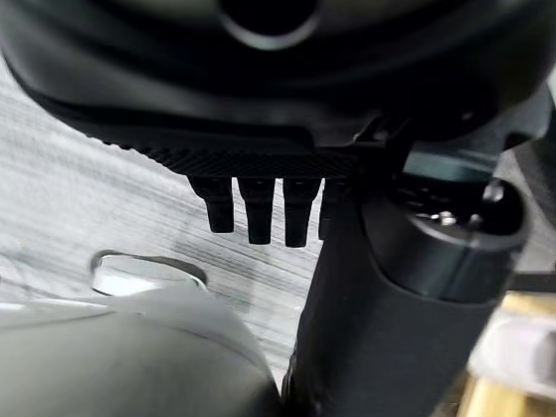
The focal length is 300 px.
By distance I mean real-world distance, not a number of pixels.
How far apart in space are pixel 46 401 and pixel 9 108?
613 mm

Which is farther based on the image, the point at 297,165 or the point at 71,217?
the point at 71,217

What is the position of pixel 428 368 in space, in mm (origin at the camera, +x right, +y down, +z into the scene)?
(30, 32, 57)

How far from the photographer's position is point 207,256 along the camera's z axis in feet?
1.756

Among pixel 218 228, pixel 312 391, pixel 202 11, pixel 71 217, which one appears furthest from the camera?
pixel 71 217

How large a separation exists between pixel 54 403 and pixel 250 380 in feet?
0.181

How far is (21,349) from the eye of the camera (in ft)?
0.287

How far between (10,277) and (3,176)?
0.162 m

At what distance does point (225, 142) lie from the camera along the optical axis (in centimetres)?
6.3

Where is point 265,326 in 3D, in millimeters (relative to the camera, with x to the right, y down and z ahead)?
(-24, 220, 543)

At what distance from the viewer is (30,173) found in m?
0.503

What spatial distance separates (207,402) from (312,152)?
7.5 cm

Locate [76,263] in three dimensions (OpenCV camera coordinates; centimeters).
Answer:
(-33.3, 9.1, 50.1)

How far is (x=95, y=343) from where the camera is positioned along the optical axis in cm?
9.6

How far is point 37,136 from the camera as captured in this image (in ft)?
1.668

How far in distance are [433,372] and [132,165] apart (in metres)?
0.556

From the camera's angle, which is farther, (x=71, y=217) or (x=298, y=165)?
(x=71, y=217)

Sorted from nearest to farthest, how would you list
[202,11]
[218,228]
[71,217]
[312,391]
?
[202,11], [312,391], [218,228], [71,217]

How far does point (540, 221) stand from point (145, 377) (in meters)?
0.838

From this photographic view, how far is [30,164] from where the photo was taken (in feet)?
1.653

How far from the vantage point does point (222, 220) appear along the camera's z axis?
17.5cm

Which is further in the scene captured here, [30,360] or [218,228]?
[218,228]

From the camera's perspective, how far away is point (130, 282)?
0.508m
